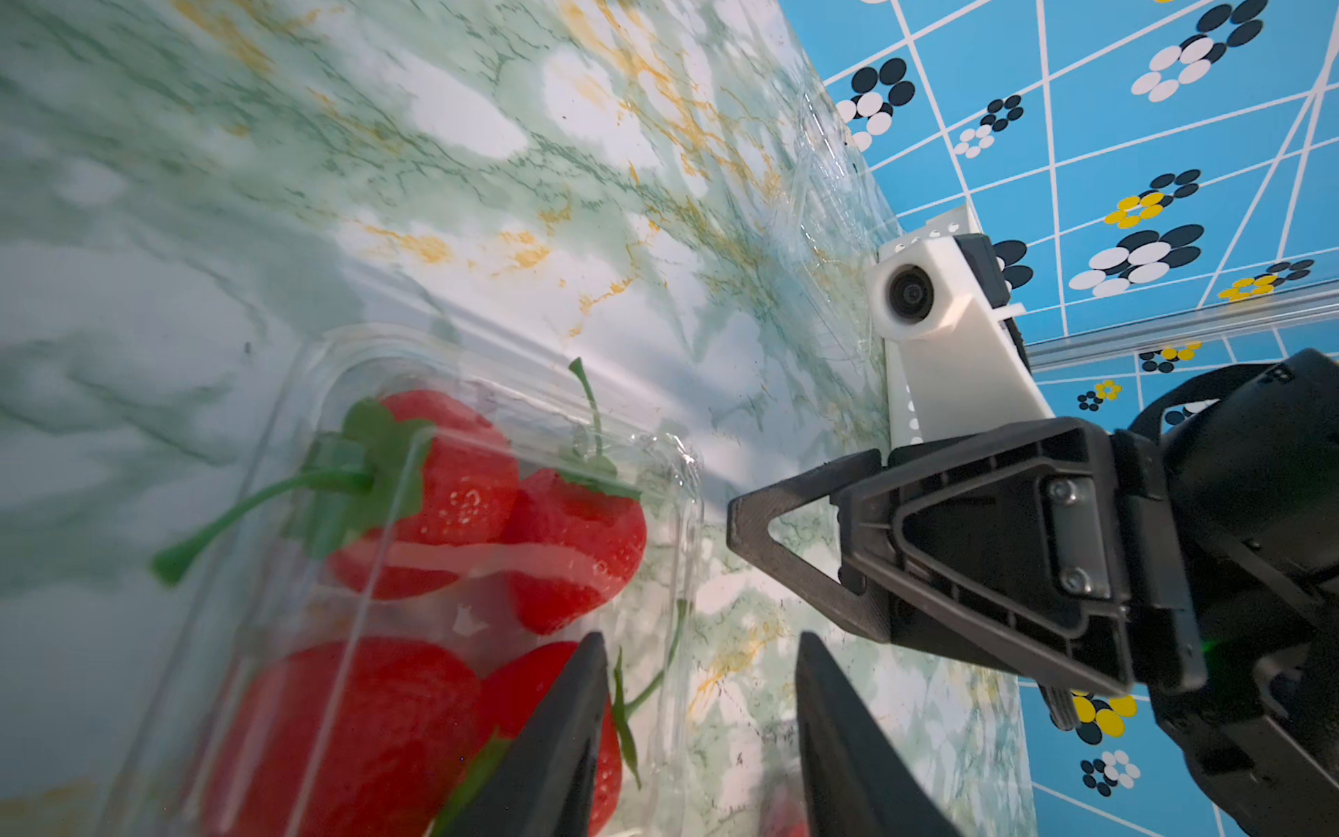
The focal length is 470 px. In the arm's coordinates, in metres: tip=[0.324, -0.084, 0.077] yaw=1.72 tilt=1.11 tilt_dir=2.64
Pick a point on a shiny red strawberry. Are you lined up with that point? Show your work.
Shiny red strawberry: at (518, 684)
Where the gripper would land if lowered straight down: (534, 634)
Gap right in the picture ≈ -0.008 m
Gap up in the picture ≈ -0.010 m
Picture right, in the arm's axes = (cos(yaw), sin(yaw)) = (cos(1.72), sin(1.72)) = (-0.149, 0.989)
Picture up, in the arm's axes = (-sin(yaw), cos(yaw)) = (-0.989, -0.149)
Move = gap right · picture right + gap up · picture up = -0.008 · (-0.149, 0.989) + (-0.010) · (-0.989, -0.149) = (0.011, -0.006) m
Target = tip + move = (0.324, -0.084) + (0.011, -0.006) = (0.335, -0.090) m
Distance to move = √(0.011² + (-0.006)²) = 0.013 m
Lined up (within 0.02 m)? 0.013 < 0.02, so yes
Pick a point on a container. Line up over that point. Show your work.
Container: at (304, 730)
Where the gripper would land if lowered straight down: (534, 634)
Gap right in the picture ≈ -0.050 m
Gap up in the picture ≈ -0.011 m
Picture right, in the arm's axes = (cos(yaw), sin(yaw)) = (cos(1.72), sin(1.72)) = (-0.149, 0.989)
Picture up, in the arm's axes = (-sin(yaw), cos(yaw)) = (-0.989, -0.149)
Move = gap right · picture right + gap up · picture up = -0.050 · (-0.149, 0.989) + (-0.011) · (-0.989, -0.149) = (0.018, -0.048) m
Target = tip + move = (0.324, -0.084) + (0.018, -0.048) = (0.342, -0.132) m
Distance to move = √(0.018² + (-0.048)²) = 0.051 m
Lined up to begin with (within 0.02 m)? 0.051 ≥ 0.02, so no
